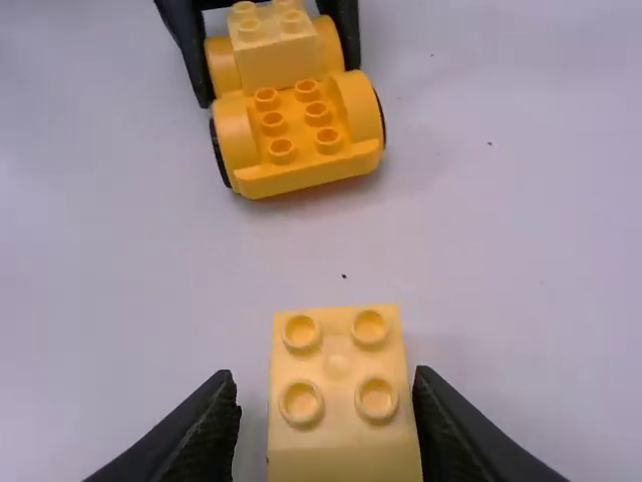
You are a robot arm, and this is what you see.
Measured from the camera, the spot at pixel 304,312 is 4.0 inches away.
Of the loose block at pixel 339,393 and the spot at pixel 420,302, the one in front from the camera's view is the loose block at pixel 339,393.
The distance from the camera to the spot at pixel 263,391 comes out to 4.3 inches.
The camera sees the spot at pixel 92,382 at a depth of 4.5 inches.
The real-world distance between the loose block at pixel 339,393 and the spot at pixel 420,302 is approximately 1.7 inches.
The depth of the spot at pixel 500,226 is 5.3 inches.
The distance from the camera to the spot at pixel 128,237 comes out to 5.8 inches.
